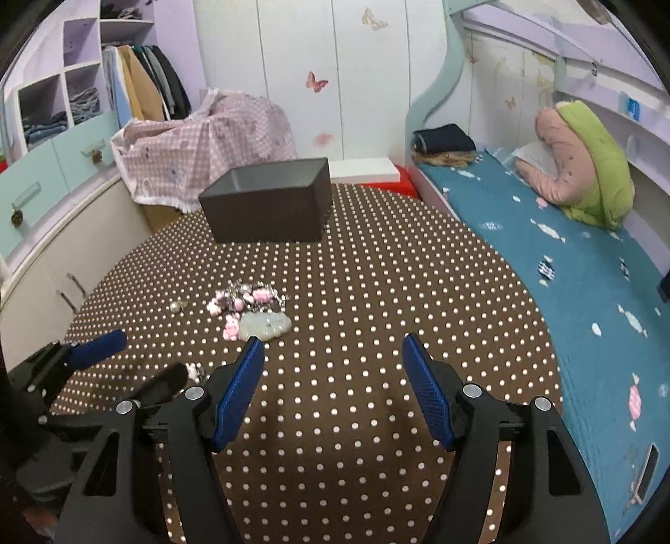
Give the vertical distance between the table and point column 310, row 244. roughly 0.0cm
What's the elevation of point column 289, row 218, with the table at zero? roughly 3.2cm
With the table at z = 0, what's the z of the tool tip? roughly 4.9cm
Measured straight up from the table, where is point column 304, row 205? roughly 4.7cm
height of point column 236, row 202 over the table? roughly 5.6cm
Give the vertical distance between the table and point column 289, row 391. roughly 0.0cm
